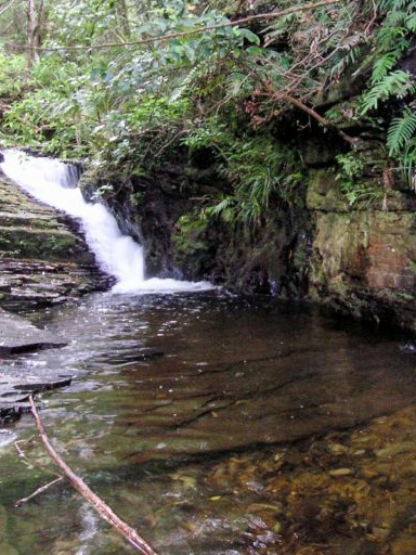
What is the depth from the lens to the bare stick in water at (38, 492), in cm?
317.6
